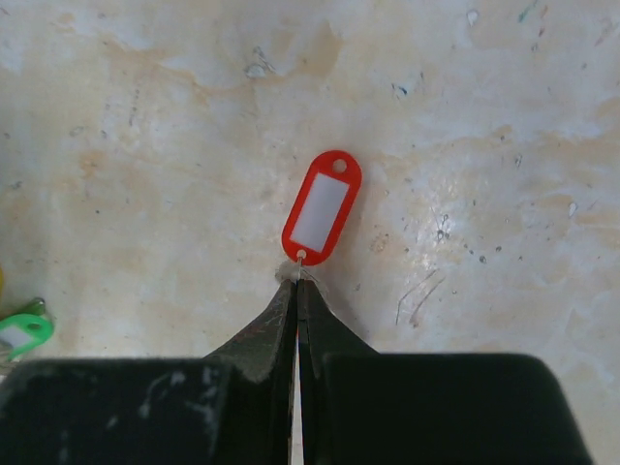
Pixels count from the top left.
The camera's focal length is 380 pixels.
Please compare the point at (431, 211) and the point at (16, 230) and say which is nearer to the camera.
Going with the point at (431, 211).
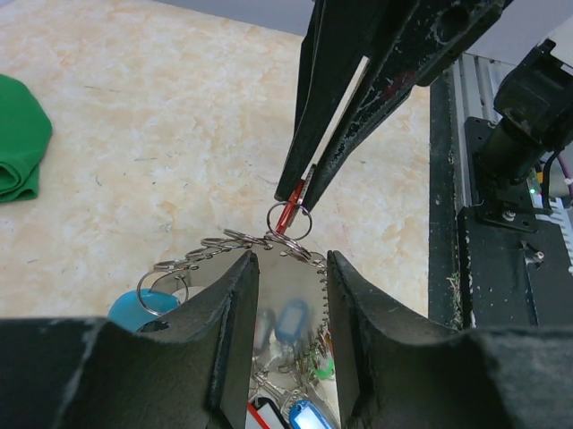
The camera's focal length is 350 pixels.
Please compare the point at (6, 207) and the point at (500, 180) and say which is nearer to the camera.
Going with the point at (6, 207).
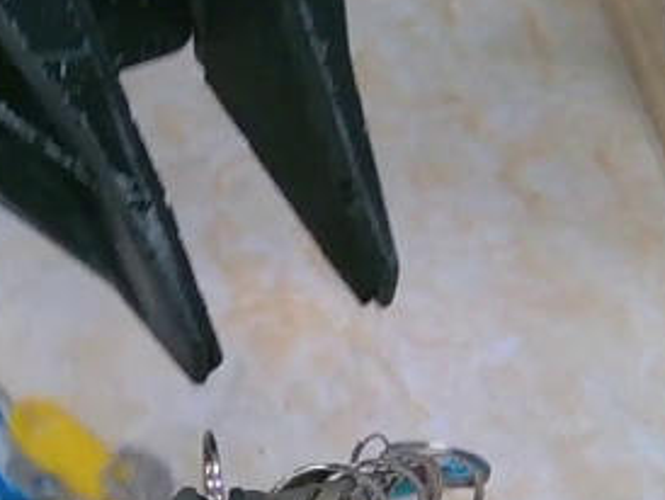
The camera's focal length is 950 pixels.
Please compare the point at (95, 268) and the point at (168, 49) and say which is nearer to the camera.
Going with the point at (95, 268).
